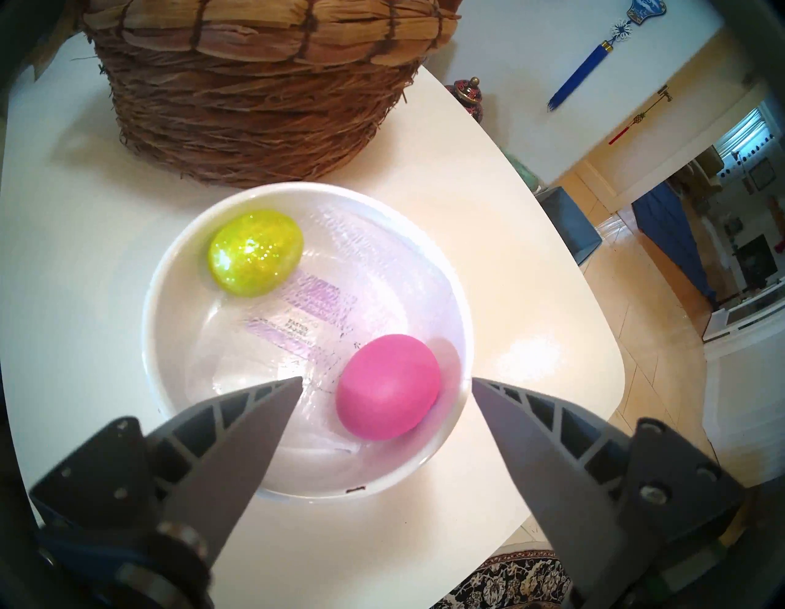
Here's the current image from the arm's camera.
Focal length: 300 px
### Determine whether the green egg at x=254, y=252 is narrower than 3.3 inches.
yes

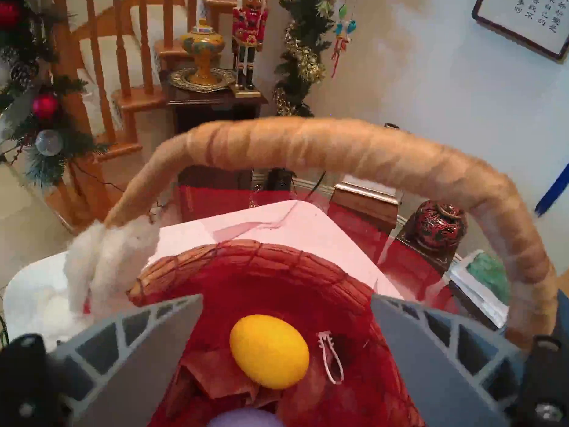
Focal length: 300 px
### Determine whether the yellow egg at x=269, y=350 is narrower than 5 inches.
yes

